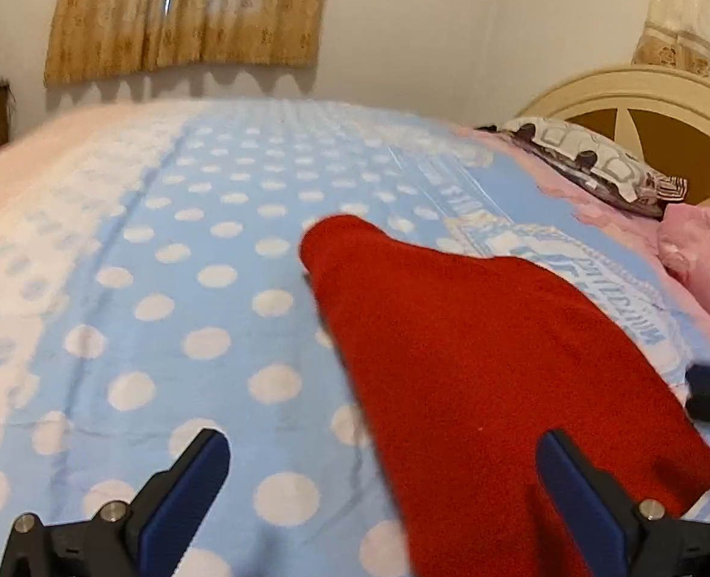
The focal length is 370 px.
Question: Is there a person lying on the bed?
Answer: No, nobody is visible on the bed.

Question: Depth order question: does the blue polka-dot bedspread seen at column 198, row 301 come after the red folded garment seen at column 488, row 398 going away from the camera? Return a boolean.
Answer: true

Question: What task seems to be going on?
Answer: Folding or handling cloth

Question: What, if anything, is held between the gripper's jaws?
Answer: Nothing clearly held

